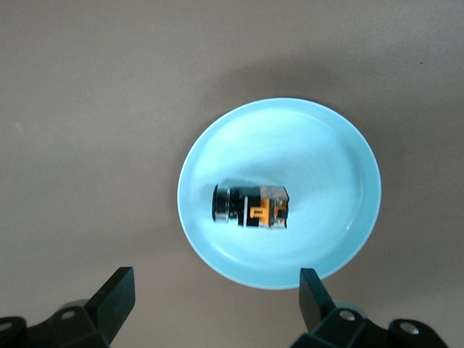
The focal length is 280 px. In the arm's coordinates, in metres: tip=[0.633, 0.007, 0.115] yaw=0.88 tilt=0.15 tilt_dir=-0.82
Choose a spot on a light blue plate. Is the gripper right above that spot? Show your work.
Light blue plate: pixel (293, 144)
Going straight down, the gripper lands at: (224, 224)
Gap right in the picture ≈ 0.064 m
Gap up in the picture ≈ 0.066 m
Picture right, in the arm's axes = (cos(yaw), sin(yaw)) = (cos(0.88), sin(0.88)) = (0.637, 0.771)
Picture up, in the arm's axes = (-sin(yaw), cos(yaw)) = (-0.771, 0.637)
Move = gap right × picture right + gap up × picture up = 0.064 × (0.637, 0.771) + 0.066 × (-0.771, 0.637) = (-0.010, 0.091) m
New position = tip + move = (0.633, 0.007) + (-0.010, 0.091) = (0.623, 0.098) m
Distance to move = √((-0.010)² + 0.091²) = 0.092 m
Lined up (within 0.02 m)? 0.092 ≥ 0.02, so no
